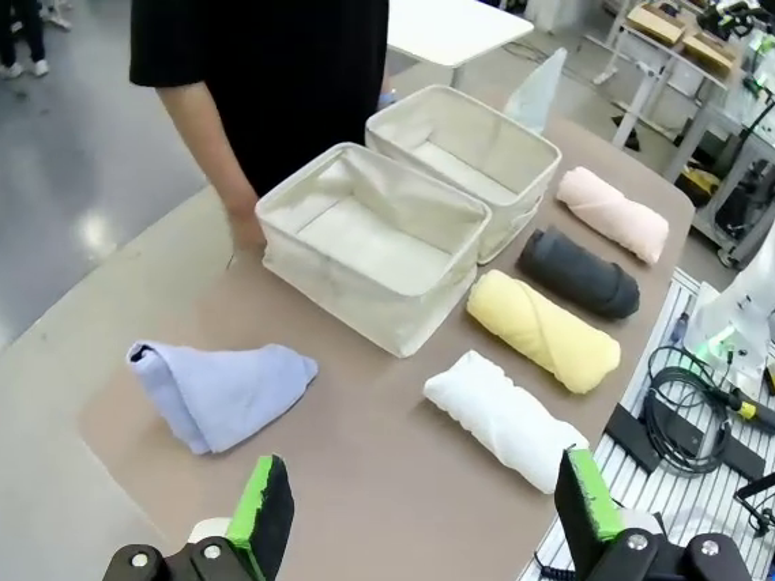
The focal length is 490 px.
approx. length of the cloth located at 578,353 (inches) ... 8.8
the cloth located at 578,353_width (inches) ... 3.3
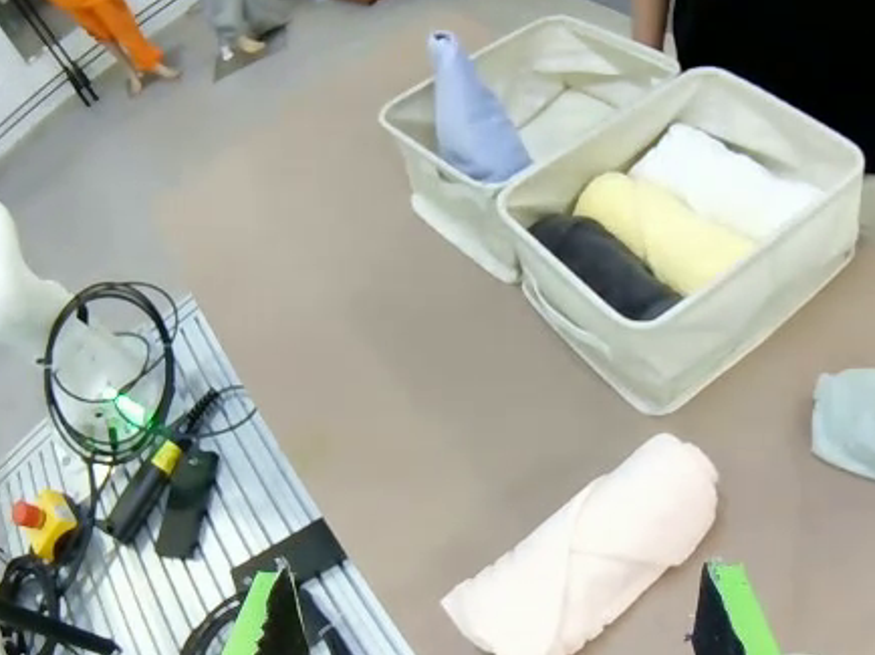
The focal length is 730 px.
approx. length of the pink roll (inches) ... 8.7
